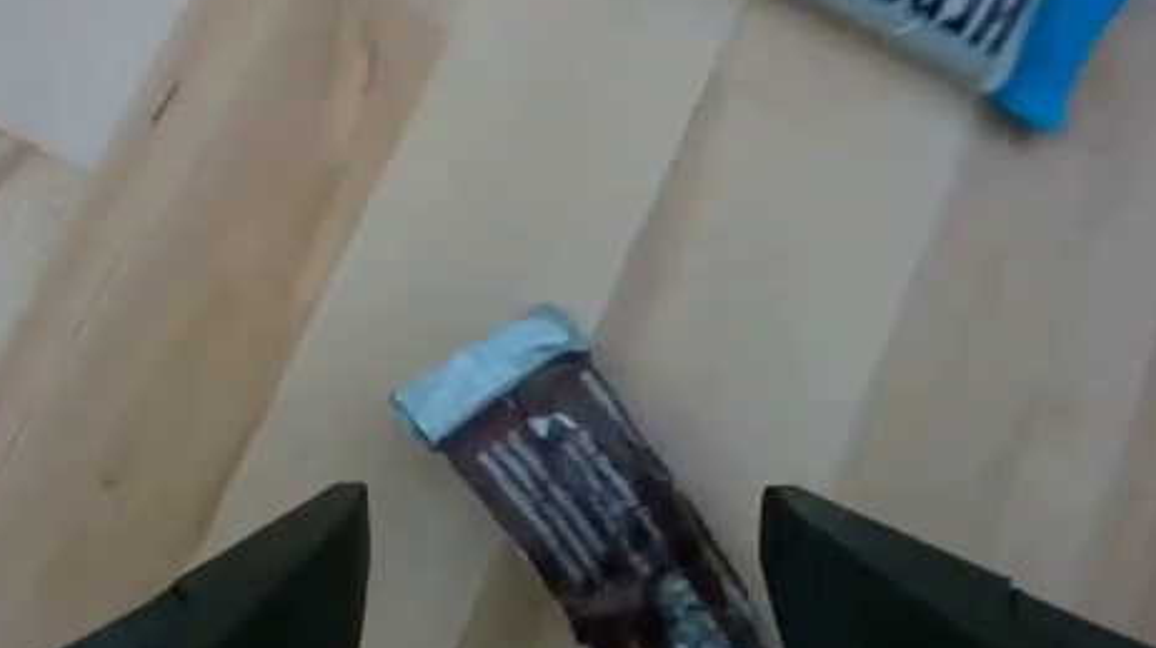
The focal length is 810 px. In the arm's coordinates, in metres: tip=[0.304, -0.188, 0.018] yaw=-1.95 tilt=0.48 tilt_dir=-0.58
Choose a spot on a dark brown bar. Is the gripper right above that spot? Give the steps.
Dark brown bar: pixel (626, 596)
Going straight down, the gripper lands at: (557, 515)
Gap right in the image ~ 0.010 m
Gap up in the image ~ -0.011 m
Image right, in the arm's axes = (cos(yaw), sin(yaw)) = (cos(-1.95), sin(-1.95)) = (-0.370, -0.929)
Image up, in the arm's axes = (-sin(yaw), cos(yaw)) = (0.929, -0.370)
Move = gap right * image right + gap up * image up = 0.010 * (-0.370, -0.929) + (-0.011) * (0.929, -0.370) = (-0.014, -0.005) m
Target = tip + move = (0.304, -0.188) + (-0.014, -0.005) = (0.290, -0.193) m
Length of the move = sqrt((-0.014)**2 + (-0.005)**2) = 0.015 m
Lined up (within 0.02 m)? 0.015 < 0.02, so yes
